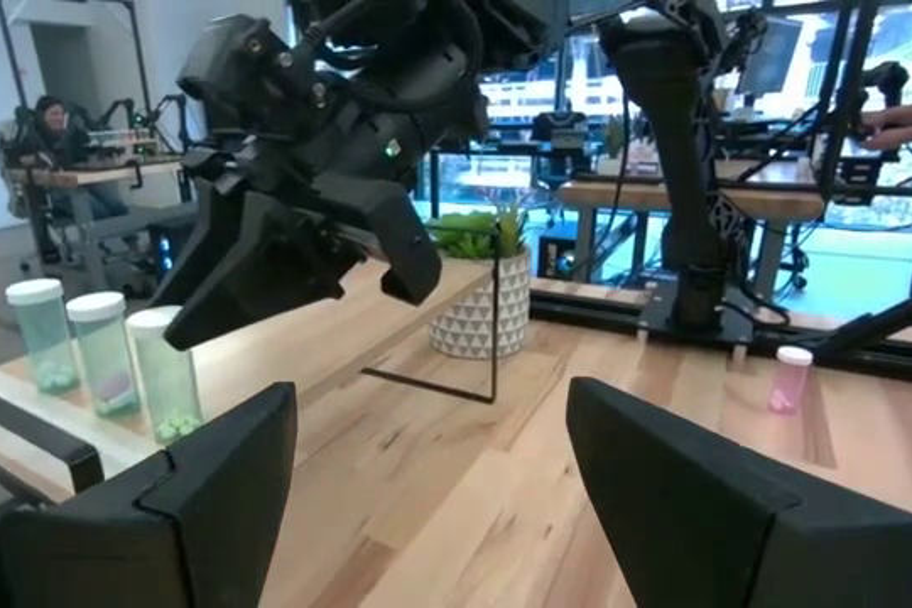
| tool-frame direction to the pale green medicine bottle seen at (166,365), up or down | down |
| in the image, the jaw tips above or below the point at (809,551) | above |
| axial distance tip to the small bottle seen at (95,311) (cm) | 15.6 |
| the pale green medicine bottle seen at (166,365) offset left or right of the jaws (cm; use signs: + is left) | 10.9 |
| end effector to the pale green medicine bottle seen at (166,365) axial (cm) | 13.0 |
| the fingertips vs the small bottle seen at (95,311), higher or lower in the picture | lower |
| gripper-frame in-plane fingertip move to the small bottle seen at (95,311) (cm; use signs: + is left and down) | [15.2, 3.8] |
